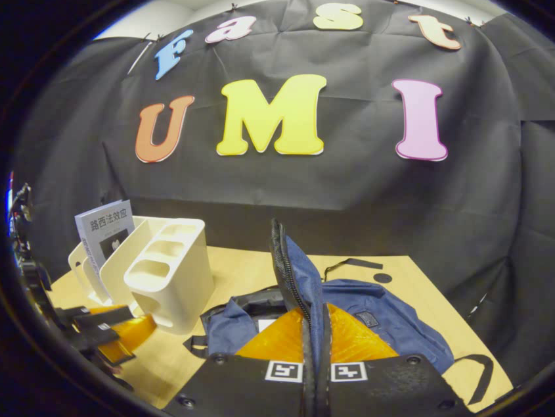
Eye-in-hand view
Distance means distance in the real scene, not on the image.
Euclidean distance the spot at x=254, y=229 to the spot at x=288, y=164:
26 centimetres.
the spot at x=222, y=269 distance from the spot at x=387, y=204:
53 centimetres.
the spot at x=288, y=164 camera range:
63 centimetres.
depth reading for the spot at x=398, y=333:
25 centimetres.
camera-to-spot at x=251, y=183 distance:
68 centimetres.
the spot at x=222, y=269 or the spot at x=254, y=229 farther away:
The spot at x=254, y=229.
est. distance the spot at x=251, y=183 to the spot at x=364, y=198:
35 centimetres.
